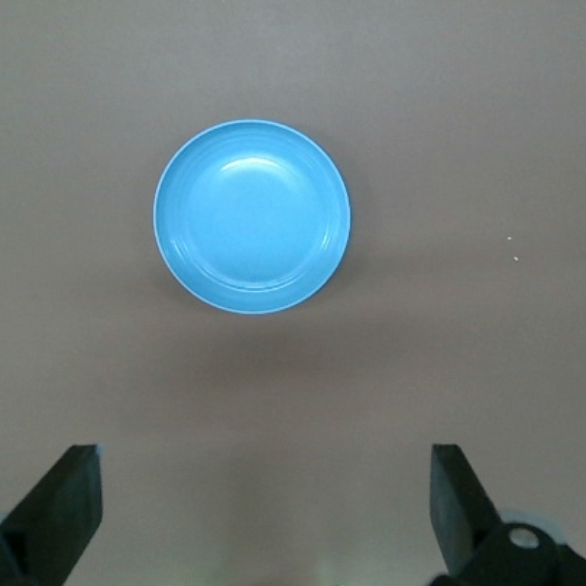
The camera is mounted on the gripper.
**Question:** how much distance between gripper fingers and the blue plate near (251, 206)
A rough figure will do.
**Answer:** 43 cm

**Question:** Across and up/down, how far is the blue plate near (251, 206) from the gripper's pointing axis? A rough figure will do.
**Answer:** left by 4 cm, then up by 7 cm

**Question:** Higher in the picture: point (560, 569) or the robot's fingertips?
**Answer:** the robot's fingertips

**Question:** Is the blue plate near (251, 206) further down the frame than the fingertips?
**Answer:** no

